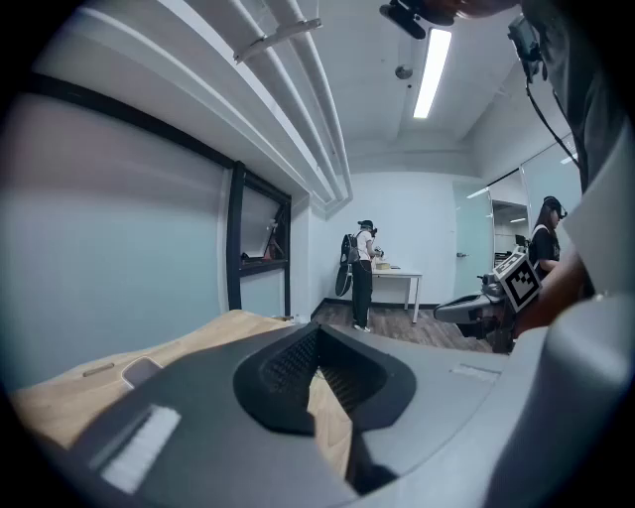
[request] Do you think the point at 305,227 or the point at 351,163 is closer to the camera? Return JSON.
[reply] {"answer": "point at 305,227"}
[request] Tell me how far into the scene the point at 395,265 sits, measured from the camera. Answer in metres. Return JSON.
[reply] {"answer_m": 2.61}
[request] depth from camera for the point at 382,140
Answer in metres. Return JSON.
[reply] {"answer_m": 2.64}
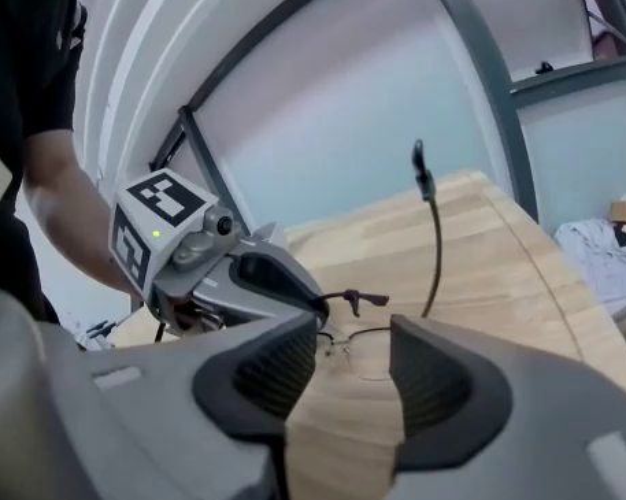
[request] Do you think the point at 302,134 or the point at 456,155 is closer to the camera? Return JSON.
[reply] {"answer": "point at 456,155"}
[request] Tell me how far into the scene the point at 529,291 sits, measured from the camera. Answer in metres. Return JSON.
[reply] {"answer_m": 0.12}
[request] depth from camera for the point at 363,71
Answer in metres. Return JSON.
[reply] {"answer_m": 0.71}
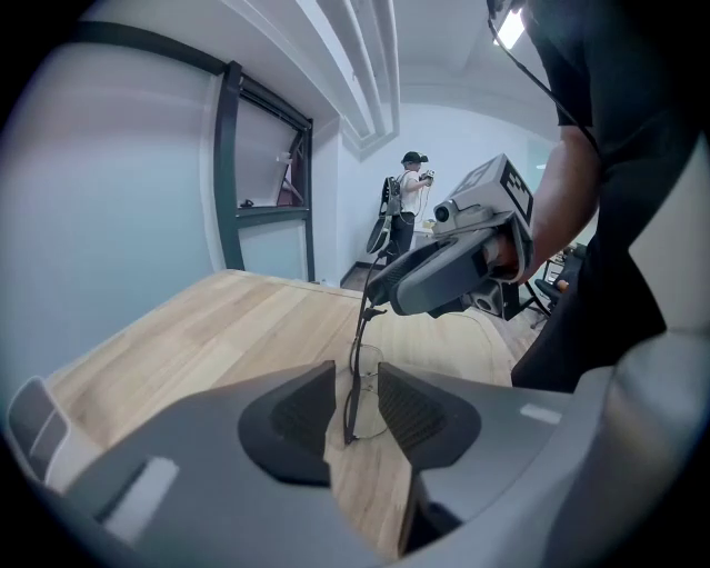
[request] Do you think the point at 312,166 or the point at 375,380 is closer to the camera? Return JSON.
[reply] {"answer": "point at 375,380"}
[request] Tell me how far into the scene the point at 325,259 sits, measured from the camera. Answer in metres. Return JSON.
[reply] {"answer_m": 1.80}
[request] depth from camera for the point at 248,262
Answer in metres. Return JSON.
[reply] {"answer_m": 1.05}
